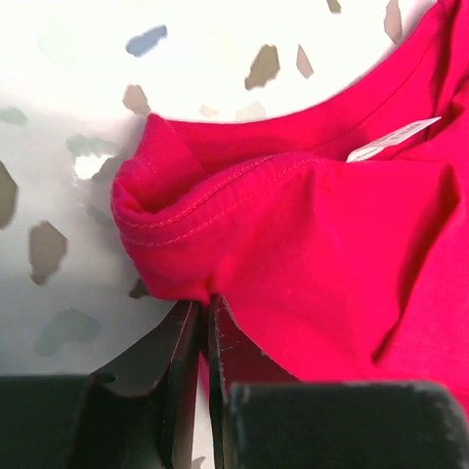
**Question:** Straight-line check: does the red fabric located at (382, 268) lie more than 4.3 cm from the fingertips?
**Answer:** Yep.

**Question:** Relative to the gripper, is the small white neck label on the left side?
**Answer:** Nope.

**Question:** Up or down: where is the small white neck label in the image relative to the red fabric located at (382, 268)?
**Answer:** up

